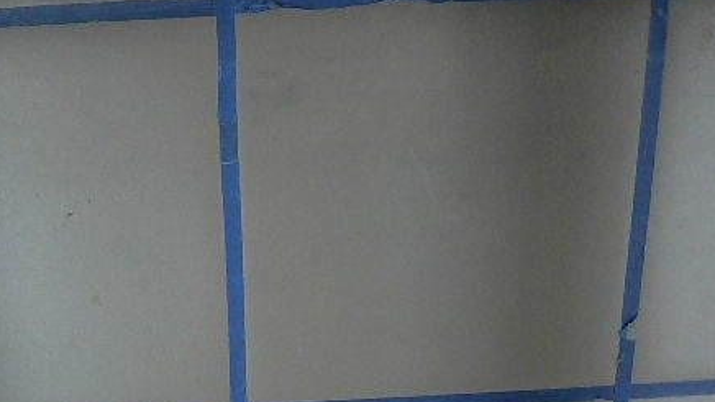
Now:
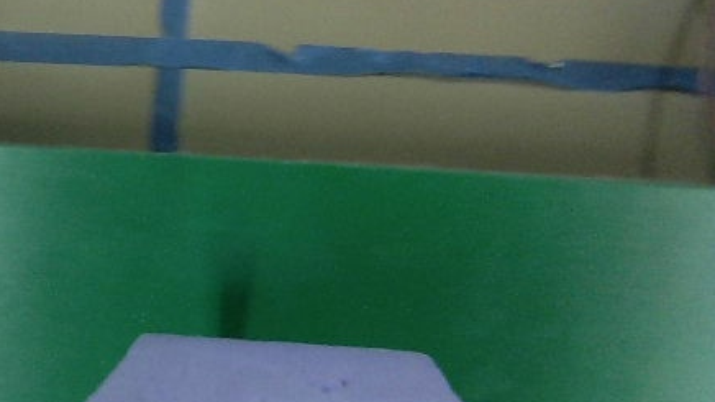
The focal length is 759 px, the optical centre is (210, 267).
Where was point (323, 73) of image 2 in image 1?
out of view
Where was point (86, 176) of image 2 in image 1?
out of view
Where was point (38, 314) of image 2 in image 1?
out of view
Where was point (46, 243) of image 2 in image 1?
out of view
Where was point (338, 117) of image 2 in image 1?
out of view
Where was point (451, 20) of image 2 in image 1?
out of view
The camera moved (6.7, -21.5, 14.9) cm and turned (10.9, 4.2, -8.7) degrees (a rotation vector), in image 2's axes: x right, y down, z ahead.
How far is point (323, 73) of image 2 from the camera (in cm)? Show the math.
Same point in image 1: out of view, so can't triangulate
Depth by eye ≈ 28.1 cm
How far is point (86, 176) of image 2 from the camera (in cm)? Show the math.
Same point in image 1: out of view, so can't triangulate
Depth by eye ≈ 20.1 cm
